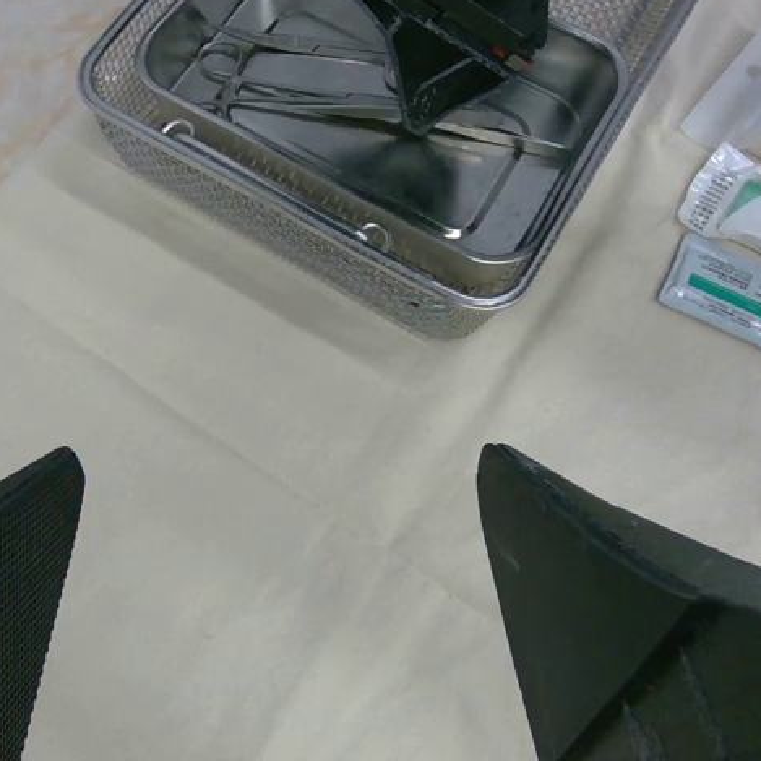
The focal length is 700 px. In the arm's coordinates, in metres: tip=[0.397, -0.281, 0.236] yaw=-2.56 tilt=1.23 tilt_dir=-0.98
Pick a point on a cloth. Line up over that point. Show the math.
Cloth: pixel (279, 619)
Where the gripper would land: (297, 560)
Offset right in the image ≈ -0.009 m
Offset up in the image ≈ -0.026 m
Image right, in the arm's axes = (cos(yaw), sin(yaw)) = (cos(-2.56), sin(-2.56)) = (-0.836, -0.549)
Image up, in the arm's axes = (-sin(yaw), cos(yaw)) = (0.549, -0.836)
Move = offset right × image right + offset up × image up = -0.009 × (-0.836, -0.549) + (-0.026) × (0.549, -0.836) = (-0.007, 0.027) m
Goal = tip + move = (0.397, -0.281) + (-0.007, 0.027) = (0.390, -0.254) m
Length of the move = √((-0.007)² + 0.027²) = 0.028 m
Lined up before moving (within 0.02 m)? 0.028 ≥ 0.02, so no
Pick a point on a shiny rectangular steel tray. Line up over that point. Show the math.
Shiny rectangular steel tray: pixel (437, 253)
Where the gripper would land: (297, 560)
Offset right in the image ≈ 0.068 m
Offset up in the image ≈ 0.135 m
Image right, in the arm's axes = (cos(yaw), sin(yaw)) = (cos(-2.56), sin(-2.56)) = (-0.836, -0.549)
Image up, in the arm's axes = (-sin(yaw), cos(yaw)) = (0.549, -0.836)
Move = offset right × image right + offset up × image up = 0.068 × (-0.836, -0.549) + 0.135 × (0.549, -0.836) = (0.017, -0.150) m
Goal = tip + move = (0.397, -0.281) + (0.017, -0.150) = (0.414, -0.431) m
Length of the move = √(0.017² + (-0.150)²) = 0.151 m
Lined up before moving (within 0.02 m)? 0.151 ≥ 0.02, so no
